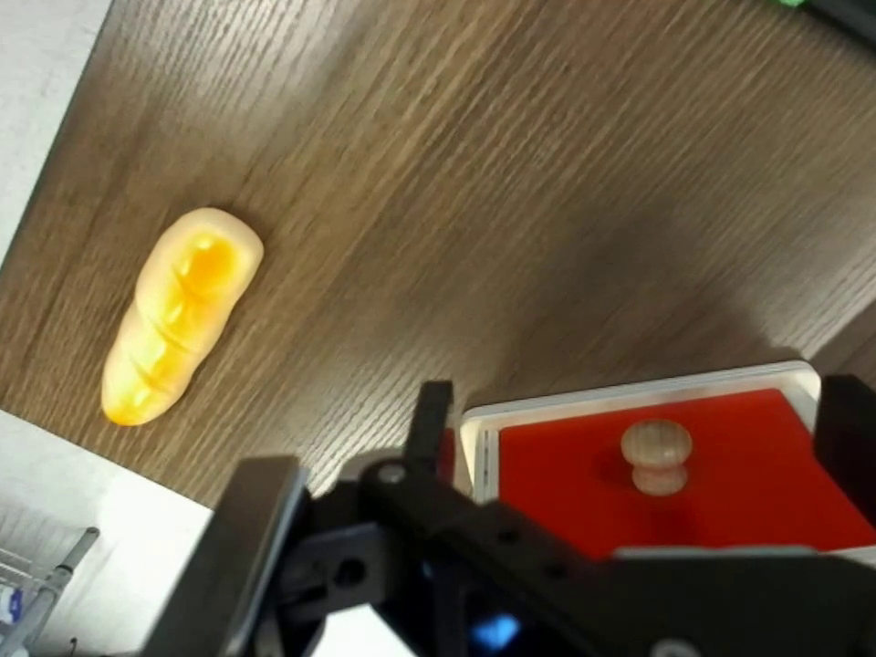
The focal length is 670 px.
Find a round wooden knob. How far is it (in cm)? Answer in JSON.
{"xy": [657, 441], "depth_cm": 22.9}
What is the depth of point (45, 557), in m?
1.233
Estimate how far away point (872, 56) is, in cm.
22.1
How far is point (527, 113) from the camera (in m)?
0.229
